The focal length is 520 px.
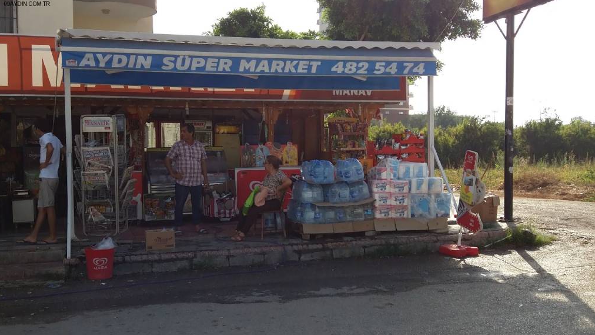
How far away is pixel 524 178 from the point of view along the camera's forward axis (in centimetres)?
1913

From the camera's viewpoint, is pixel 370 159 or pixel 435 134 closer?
pixel 370 159

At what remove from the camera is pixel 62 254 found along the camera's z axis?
7.35 m

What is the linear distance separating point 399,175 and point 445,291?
8.73 feet

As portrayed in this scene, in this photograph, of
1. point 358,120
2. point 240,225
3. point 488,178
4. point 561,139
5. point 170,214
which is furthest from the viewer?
point 561,139

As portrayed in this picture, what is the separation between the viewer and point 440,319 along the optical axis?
5.12 metres

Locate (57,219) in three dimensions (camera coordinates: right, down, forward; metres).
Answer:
(-4.93, 1.06, 10.58)

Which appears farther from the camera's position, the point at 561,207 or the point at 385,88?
the point at 561,207

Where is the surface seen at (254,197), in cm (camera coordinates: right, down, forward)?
(-69, 48, 827)

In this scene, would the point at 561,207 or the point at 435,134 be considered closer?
the point at 561,207

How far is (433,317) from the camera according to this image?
5.22 meters

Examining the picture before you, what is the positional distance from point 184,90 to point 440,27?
379 inches

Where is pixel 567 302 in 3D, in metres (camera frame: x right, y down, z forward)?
(2.96, 1.48, 5.65)

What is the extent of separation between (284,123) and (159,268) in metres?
6.88

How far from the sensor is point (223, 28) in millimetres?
27203

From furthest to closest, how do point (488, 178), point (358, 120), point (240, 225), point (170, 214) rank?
point (488, 178) > point (358, 120) > point (170, 214) > point (240, 225)

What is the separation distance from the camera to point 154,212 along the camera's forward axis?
9.97 metres

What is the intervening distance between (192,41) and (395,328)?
4.92 m

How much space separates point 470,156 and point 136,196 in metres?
6.16

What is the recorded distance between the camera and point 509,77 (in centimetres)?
1000

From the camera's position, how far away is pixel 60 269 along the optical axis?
682 cm

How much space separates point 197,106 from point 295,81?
242 cm

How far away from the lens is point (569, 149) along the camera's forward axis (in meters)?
27.5
